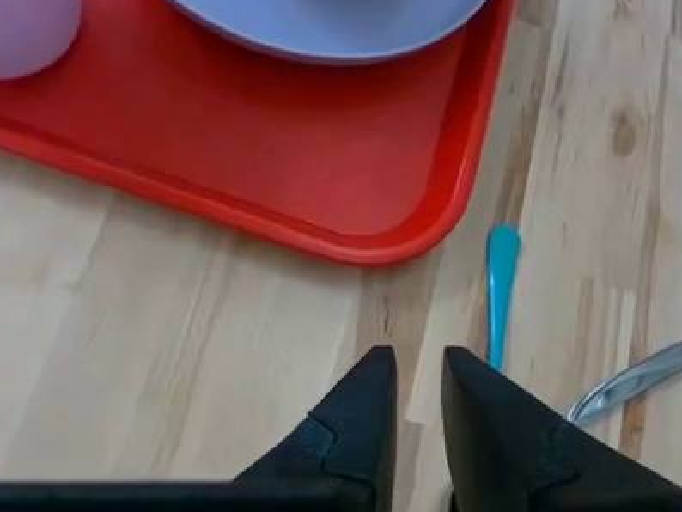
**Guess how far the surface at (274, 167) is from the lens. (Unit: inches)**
Around 12.3 in.

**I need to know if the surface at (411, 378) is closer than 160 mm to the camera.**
Nope

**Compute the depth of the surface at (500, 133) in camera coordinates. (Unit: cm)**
Somewhere near 35.3 cm.

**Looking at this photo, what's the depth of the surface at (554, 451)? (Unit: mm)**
63 mm.

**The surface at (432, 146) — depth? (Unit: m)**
It's roughly 0.338 m from the lens.

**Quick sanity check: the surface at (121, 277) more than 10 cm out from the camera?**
Yep

